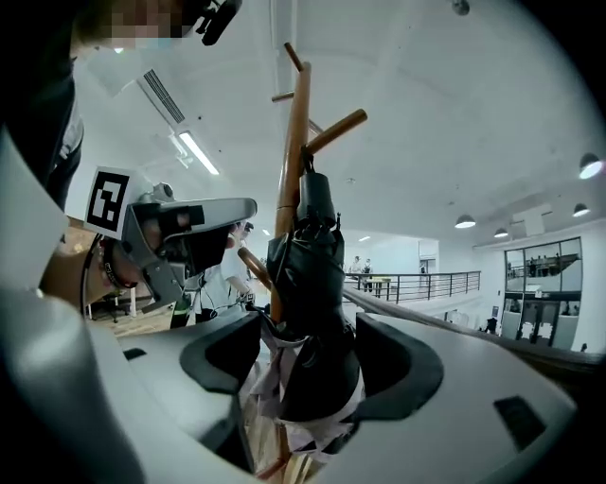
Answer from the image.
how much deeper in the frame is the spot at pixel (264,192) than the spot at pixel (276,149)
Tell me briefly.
Estimated 154 cm.

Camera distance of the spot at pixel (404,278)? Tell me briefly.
Roughly 412 cm.

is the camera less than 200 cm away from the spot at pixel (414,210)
no

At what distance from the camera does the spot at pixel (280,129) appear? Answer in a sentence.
The depth is 220 cm.

